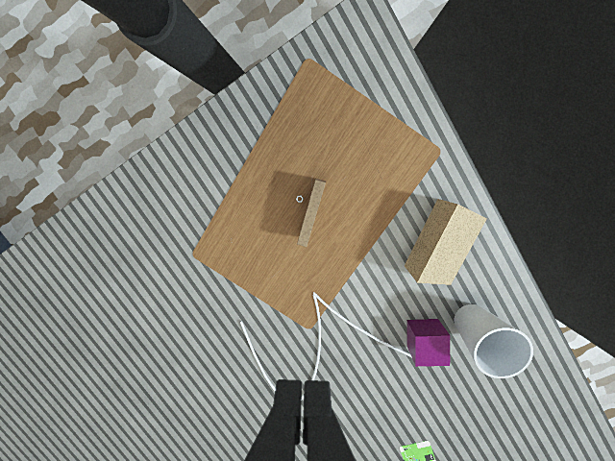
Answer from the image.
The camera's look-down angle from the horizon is 78°.
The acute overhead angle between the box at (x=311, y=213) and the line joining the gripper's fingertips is 76°.
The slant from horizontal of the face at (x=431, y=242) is 89°.
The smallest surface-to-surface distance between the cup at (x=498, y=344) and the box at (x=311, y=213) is 26 cm.
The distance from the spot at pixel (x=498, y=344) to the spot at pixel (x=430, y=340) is 10 cm.
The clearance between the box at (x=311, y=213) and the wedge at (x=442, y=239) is 15 cm.
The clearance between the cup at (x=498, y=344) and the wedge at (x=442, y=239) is 4 cm.
